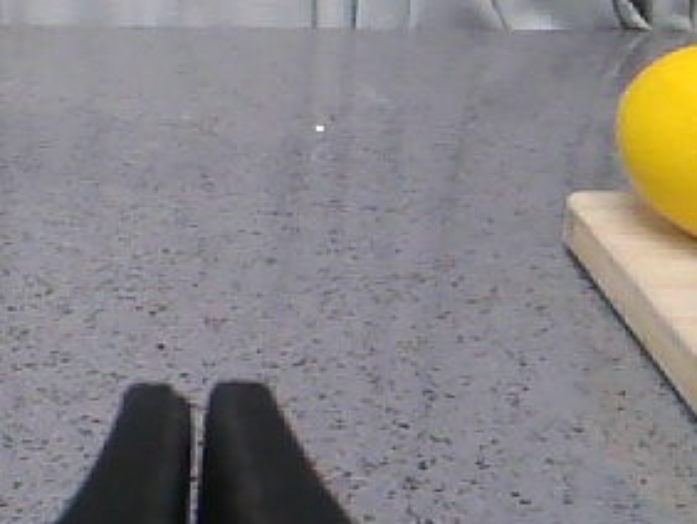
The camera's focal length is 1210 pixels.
> I want to know how far point x=30, y=339 is from point x=142, y=164. Report lengths in inches.
6.3 inches
> I want to know how far point x=58, y=453 is from point x=431, y=354. Report lengths in inches.
4.6 inches
> I want to know how far point x=344, y=352 is from point x=221, y=428. Report lengths in inches.
10.4 inches
> I'd like the distance from the camera to point x=431, y=354. Report lengths in inches.
14.6 inches
> So how far away from us is point x=221, y=428 in this picture in inches?
4.1 inches
> What's farther from the viewpoint: point x=30, y=339 or point x=142, y=164?
Point x=142, y=164
